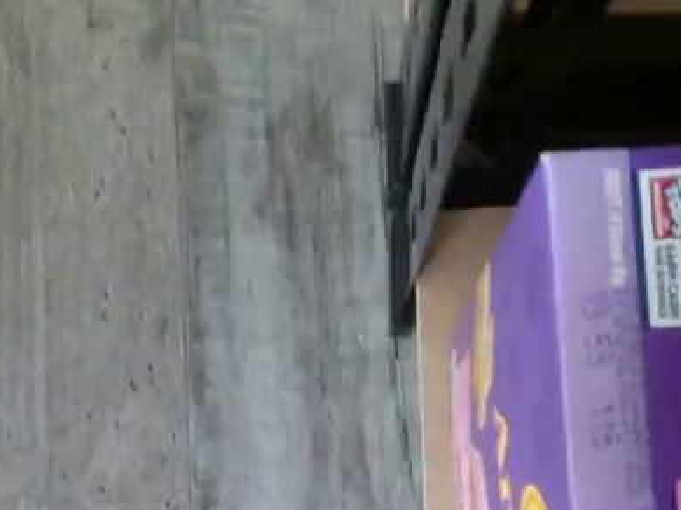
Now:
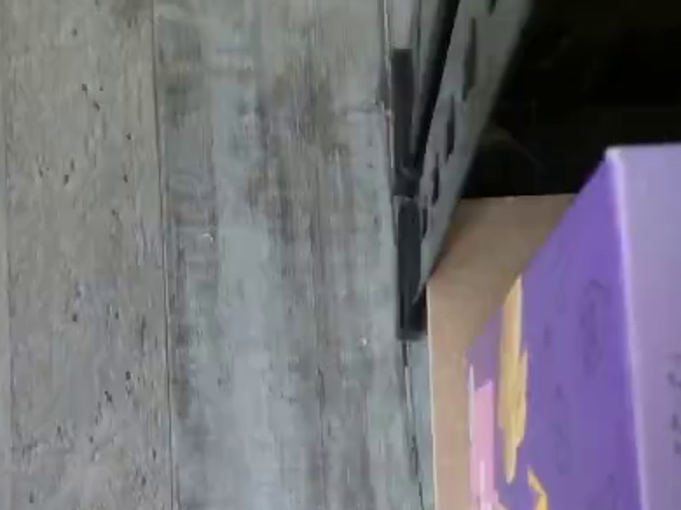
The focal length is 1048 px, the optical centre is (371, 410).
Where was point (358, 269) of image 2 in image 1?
[355, 274]
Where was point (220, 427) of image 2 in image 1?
[232, 413]
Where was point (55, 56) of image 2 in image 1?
[86, 86]
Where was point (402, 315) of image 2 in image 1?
[394, 314]
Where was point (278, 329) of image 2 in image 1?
[284, 326]
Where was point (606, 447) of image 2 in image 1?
[543, 368]
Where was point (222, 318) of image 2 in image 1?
[234, 317]
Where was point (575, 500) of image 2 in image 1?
[525, 417]
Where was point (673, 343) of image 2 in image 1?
[585, 287]
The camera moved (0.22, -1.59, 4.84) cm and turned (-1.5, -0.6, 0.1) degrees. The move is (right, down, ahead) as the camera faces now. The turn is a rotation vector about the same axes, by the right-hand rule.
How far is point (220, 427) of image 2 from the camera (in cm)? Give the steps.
Match in image 1: (232, 413)
Lens distortion: small
With the camera's turn undone = (232, 413) rotated by (1.5, 0.6, -0.1) degrees = (243, 386)
Shift in y = 386 − 427 = -41 px
Pixels from centre = 386 − 410 = -24 px
Depth = (focal length × move down − pixels from centre × move ahead) ÷ shift = (1048 × (-1.59) − (-24) × 4.84) ÷ (-41) = (-1666.32 − (-116.16)) ÷ (-41) = -1550.16 ÷ (-41) = 37.8 cm
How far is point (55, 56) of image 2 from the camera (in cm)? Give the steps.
Match in image 1: (86, 86)
Lens distortion: small
With the camera's turn undone = (86, 86) rotated by (1.5, 0.6, -0.1) degrees = (95, 57)
Shift in x = 95 − 55 = 40 px
Pixels from centre = 95 − 371 = -276 px
Depth = (focal length × move right − pixels from centre × move ahead) ÷ shift = (1048 × 0.22 − (-276) × 4.84) ÷ 40 = (230.56 − (-1335.84)) ÷ 40 = 1566.4 ÷ 40 = 39.2 cm
